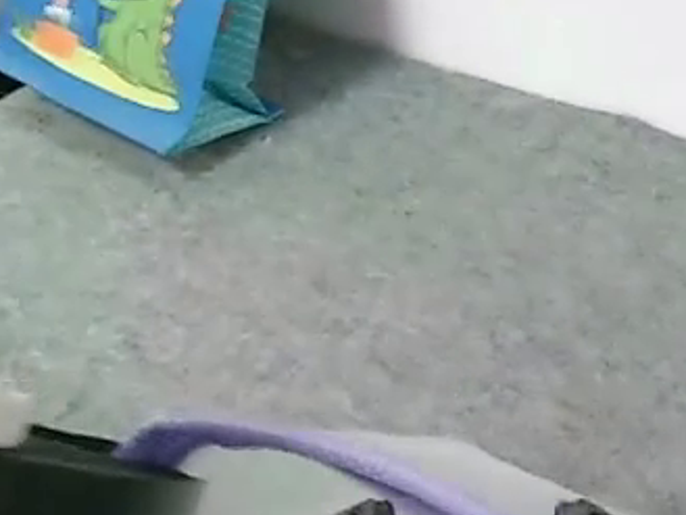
**Question:** Kindly provide the distance between pixel [330, 284] and pixel [265, 71]. I need it in mm. Just the number.
**Answer:** 198

**Question:** Guess how far pixel [555, 361] is from the lens. I need it in mm. Just the number.
**Answer:** 383

**Question:** From this vantage point, how far off is pixel [326, 295], in mm? Just the number.
**Answer:** 440

**Question:** quick check: pixel [520, 424] or pixel [265, 71] closer to cam?
**Answer:** pixel [520, 424]

